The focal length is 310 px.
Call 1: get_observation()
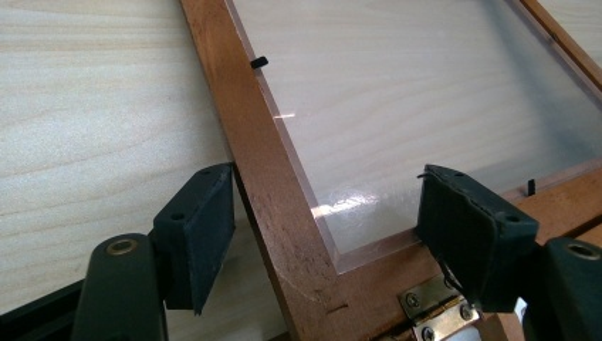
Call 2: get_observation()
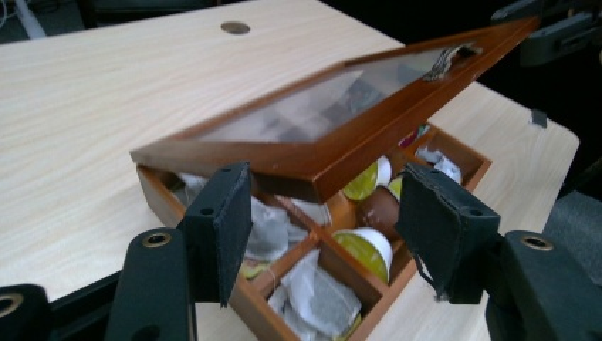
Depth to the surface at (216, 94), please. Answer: Roughly 0.386 m.
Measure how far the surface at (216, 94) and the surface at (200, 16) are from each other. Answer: Roughly 0.233 m.
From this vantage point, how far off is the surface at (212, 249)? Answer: Roughly 0.072 m.
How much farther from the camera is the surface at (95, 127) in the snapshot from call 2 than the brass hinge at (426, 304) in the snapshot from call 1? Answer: 0.225 m.
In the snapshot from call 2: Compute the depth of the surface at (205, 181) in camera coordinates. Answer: Roughly 0.233 m.
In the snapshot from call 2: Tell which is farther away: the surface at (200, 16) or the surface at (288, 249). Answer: The surface at (200, 16).
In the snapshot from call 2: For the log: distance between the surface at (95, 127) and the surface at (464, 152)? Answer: Roughly 0.379 m.
